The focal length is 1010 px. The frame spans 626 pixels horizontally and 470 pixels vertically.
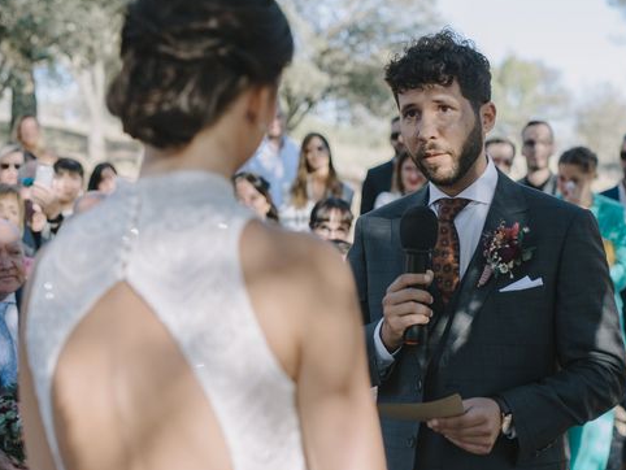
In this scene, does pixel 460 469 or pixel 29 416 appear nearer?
pixel 29 416

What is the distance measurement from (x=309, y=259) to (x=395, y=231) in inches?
68.0

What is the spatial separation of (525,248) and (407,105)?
604mm

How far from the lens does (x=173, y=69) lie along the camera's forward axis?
161cm

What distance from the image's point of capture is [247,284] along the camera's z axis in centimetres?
155

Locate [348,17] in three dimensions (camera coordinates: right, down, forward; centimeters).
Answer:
(161, -982, 4550)

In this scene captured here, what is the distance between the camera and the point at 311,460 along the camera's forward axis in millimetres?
1570

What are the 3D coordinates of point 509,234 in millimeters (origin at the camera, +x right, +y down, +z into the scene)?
(587, -2, 2993)

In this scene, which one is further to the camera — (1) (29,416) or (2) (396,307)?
(2) (396,307)

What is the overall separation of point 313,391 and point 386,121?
46.9m

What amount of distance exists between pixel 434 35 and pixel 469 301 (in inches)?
35.1

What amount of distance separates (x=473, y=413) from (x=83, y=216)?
4.56 ft

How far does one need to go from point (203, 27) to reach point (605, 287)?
1767mm

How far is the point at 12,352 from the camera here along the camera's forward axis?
533 centimetres

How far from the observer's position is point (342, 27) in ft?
148

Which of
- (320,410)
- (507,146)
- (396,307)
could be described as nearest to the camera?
(320,410)

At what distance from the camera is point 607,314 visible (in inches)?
116

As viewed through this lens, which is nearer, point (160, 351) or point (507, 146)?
point (160, 351)

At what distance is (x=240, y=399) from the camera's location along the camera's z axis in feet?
5.07

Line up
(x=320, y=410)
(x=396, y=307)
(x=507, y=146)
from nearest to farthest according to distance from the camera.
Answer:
1. (x=320, y=410)
2. (x=396, y=307)
3. (x=507, y=146)

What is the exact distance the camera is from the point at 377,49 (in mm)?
44754

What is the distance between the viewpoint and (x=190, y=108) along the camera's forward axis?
1.60 meters

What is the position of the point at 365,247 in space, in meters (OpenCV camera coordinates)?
(0.17, 0.04, 3.31)
